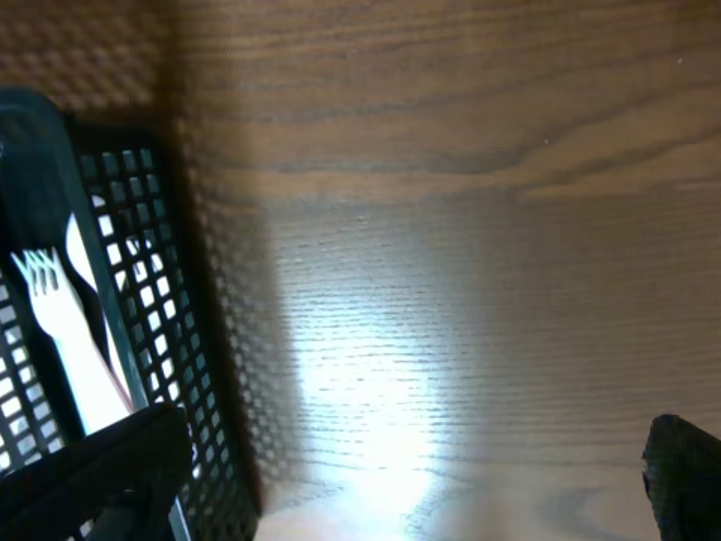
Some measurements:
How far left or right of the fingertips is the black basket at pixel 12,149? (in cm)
left: 21.6cm
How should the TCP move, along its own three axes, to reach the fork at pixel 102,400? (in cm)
left: 18.9cm, down: 12.3cm and forward: 16.0cm
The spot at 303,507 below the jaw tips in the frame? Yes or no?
yes
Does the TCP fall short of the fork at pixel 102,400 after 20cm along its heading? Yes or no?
no
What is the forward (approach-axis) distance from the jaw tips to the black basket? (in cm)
18.8cm
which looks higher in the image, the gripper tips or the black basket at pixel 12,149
the black basket at pixel 12,149
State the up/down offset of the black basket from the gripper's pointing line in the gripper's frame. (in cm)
up: 2.2cm
